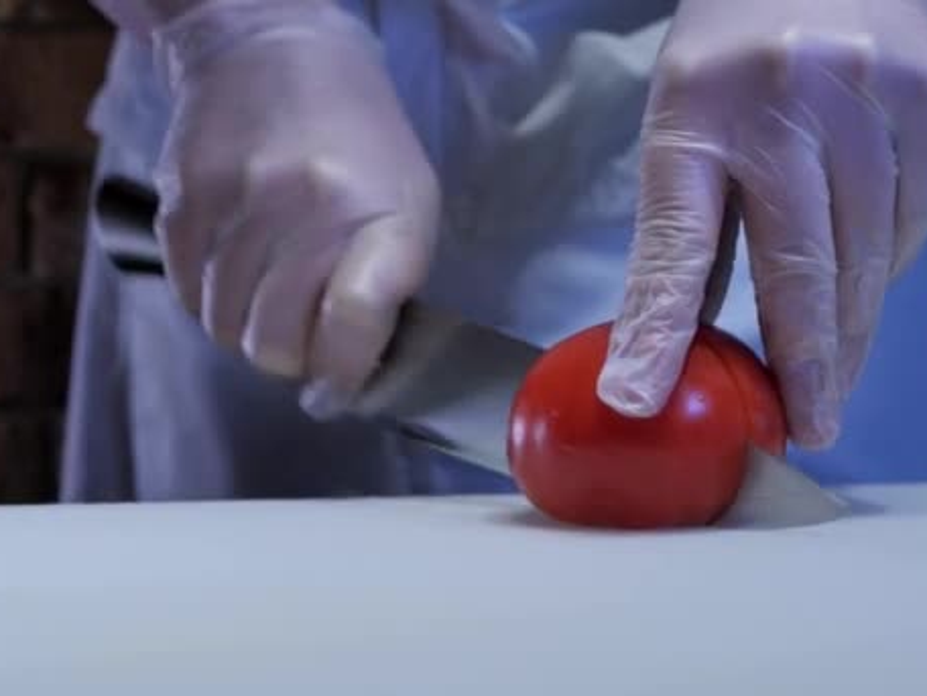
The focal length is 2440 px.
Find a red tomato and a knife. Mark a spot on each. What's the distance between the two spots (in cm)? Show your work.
Red tomato: pixel (641, 450), depth ≈ 65.0 cm
Knife: pixel (466, 381), depth ≈ 75.8 cm
Gap across the image ≈ 5.3 cm
Depth gap = 75.8 - 65.0 = 10.8 cm
Straight-line distance = √(gap across the image² + depth gap²) = √(5.3² + 10.8²) = 12.0 cm
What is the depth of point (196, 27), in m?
0.811
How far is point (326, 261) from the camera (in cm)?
76.9
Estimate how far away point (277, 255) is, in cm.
78.0
